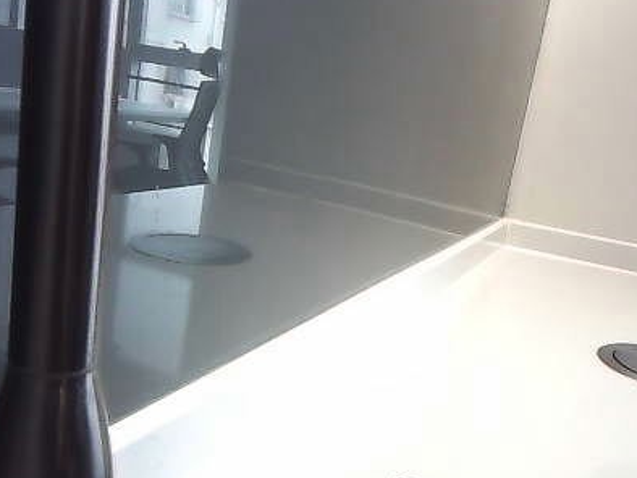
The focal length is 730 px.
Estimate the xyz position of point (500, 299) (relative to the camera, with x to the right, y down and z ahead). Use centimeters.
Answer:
(24.7, 8.2, 97.7)

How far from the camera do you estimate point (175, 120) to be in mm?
406

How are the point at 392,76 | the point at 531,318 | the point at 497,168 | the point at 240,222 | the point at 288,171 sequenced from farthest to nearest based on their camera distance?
the point at 497,168
the point at 531,318
the point at 392,76
the point at 288,171
the point at 240,222

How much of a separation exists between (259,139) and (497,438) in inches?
11.29

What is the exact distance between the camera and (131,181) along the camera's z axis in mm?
382

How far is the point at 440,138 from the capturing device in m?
0.85

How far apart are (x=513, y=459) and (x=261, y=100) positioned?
30.8 cm

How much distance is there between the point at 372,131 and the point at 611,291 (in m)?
0.61

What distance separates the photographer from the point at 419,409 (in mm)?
590

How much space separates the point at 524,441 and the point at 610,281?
0.67 meters

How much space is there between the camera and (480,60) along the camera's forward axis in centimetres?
93.2

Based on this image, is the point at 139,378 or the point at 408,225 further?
the point at 408,225

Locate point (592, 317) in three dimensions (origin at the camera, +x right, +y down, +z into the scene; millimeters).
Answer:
(363, 103, 941)

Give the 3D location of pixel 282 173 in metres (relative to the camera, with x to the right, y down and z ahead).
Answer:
(-0.025, -0.046, 0.527)

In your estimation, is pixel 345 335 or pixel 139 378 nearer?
pixel 139 378

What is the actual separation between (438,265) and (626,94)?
20.36 inches

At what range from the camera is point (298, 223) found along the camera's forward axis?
567 mm

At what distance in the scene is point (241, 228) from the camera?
0.49m

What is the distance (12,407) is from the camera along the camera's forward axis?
0.715 ft

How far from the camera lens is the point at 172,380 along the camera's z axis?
17.56 inches

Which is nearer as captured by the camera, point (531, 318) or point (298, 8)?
point (298, 8)

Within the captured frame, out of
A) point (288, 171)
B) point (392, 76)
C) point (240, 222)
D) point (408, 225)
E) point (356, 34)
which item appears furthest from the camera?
point (408, 225)

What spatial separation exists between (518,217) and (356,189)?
70.5 centimetres
